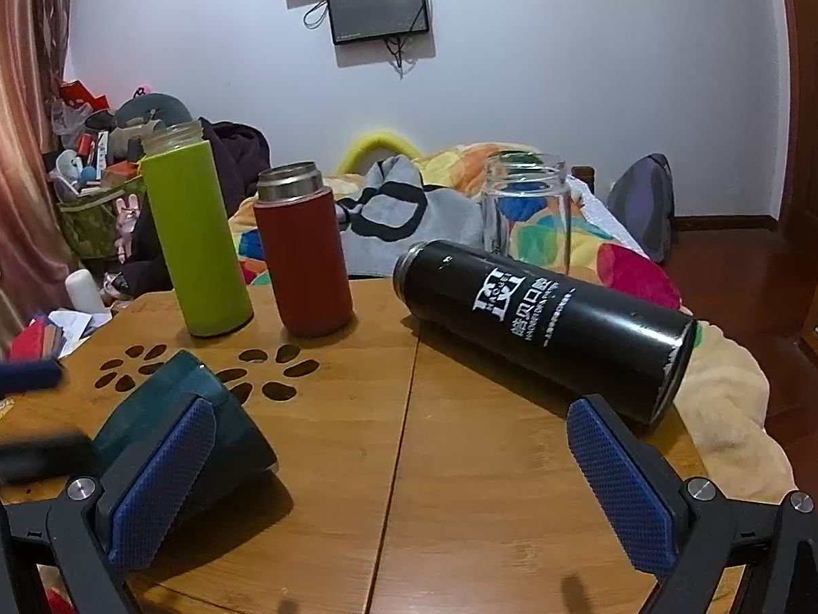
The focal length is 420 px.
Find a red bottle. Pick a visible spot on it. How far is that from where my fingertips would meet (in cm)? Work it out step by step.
Where the fingertips would meet: at (391, 398), depth ≈ 12.9 cm
Red bottle: at (296, 212), depth ≈ 28.5 cm
Ahead = object depth - fingertip depth = 28.5 - 12.9 = 15.6 cm
Right of the fingertips ≈ -6.4 cm
Down from the fingertips ≈ -8.5 cm
Straight-line distance = √(ahead² + right² + down²) = √(15.6² + (-6.4)² + (-8.5)²) = 18.9 cm
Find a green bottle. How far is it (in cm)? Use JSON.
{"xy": [179, 166], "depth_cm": 29.0}
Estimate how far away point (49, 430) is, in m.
0.233
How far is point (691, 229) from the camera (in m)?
1.779
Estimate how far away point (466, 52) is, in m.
1.557
